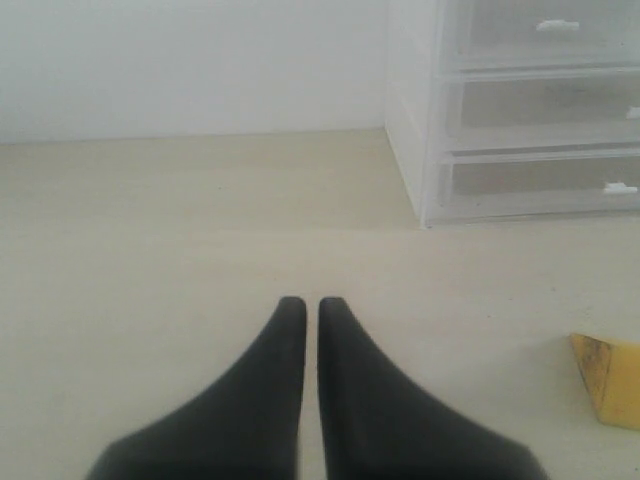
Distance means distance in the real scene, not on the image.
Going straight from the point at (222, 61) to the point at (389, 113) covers 22.7 centimeters.
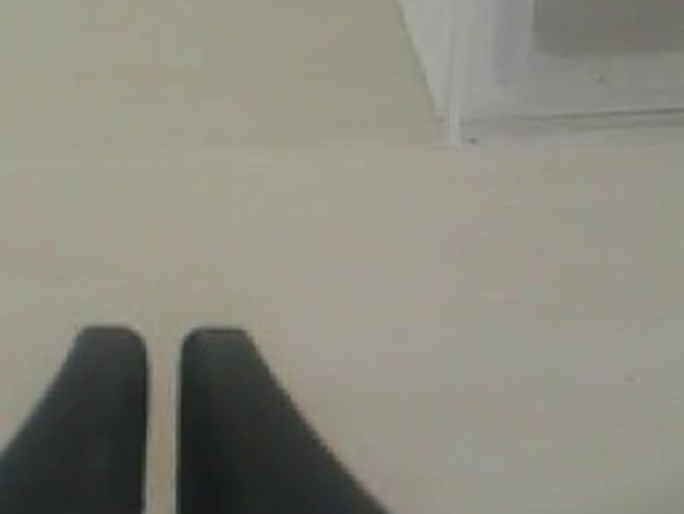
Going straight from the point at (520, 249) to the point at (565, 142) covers 6.6 centimeters.
